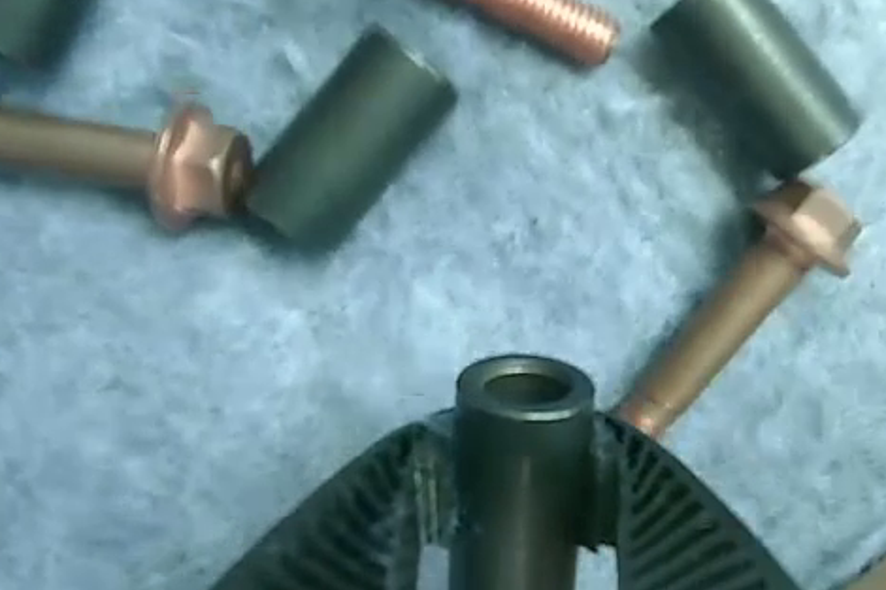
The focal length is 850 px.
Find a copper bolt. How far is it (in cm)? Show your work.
Location: (811, 232)
Opposite edges: (683, 411), (830, 194)
Apparent size = sqrt((830 - 683)^2 + (411 - 194)^2) = 262 px
Actual size: about 4.4 cm
Distance = focal length * actual size / apparent size = 850 * 4.4 / 262 = 14.3 cm
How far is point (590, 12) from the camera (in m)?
0.14
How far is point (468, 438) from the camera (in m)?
0.11
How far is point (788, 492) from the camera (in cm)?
15.7
